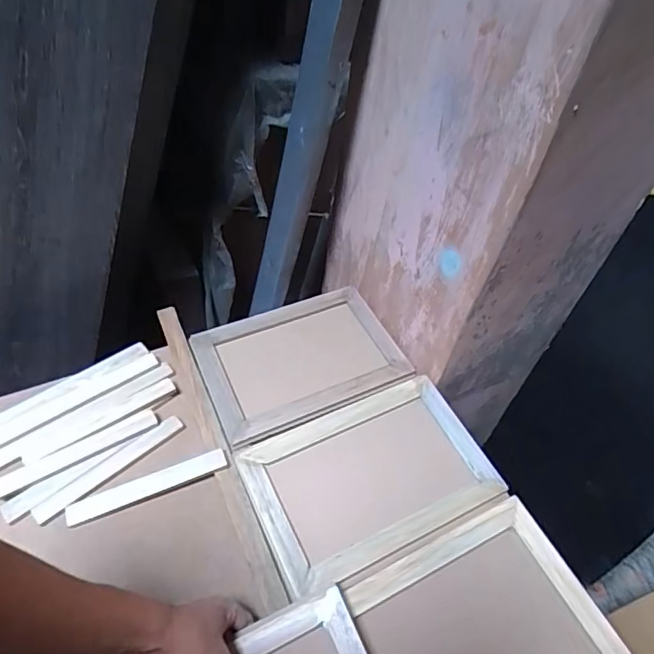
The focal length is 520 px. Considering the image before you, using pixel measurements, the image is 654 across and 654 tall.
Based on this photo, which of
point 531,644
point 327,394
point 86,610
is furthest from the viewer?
point 327,394

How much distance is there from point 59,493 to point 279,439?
0.933 ft

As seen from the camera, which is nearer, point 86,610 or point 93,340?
point 86,610

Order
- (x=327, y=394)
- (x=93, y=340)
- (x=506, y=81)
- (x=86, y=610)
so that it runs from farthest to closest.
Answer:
(x=93, y=340)
(x=327, y=394)
(x=506, y=81)
(x=86, y=610)

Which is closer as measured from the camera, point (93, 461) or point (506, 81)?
point (506, 81)

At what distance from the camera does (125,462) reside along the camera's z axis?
691 mm

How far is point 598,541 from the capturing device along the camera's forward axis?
2.546ft

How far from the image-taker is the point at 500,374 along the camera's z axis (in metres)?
0.832

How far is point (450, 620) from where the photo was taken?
1.891ft

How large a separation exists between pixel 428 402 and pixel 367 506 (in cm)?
17.3

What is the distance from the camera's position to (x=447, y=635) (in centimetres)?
56.9

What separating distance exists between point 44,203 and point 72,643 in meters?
0.531

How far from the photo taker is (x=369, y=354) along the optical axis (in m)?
0.816

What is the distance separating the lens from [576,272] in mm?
693

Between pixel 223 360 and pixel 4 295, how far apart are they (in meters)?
0.340

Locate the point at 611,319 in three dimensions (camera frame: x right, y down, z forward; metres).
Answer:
(0.394, -0.010, 0.717)

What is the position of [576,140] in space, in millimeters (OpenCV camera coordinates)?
(237, -177, 490)

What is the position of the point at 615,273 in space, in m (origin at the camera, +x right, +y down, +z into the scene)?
(0.382, -0.070, 0.687)

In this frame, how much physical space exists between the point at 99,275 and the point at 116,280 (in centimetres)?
21.7

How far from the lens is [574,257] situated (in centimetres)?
66.0

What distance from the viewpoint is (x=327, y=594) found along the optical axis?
0.557 meters

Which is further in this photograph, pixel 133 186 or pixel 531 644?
pixel 133 186

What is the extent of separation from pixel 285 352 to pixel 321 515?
10.35 inches
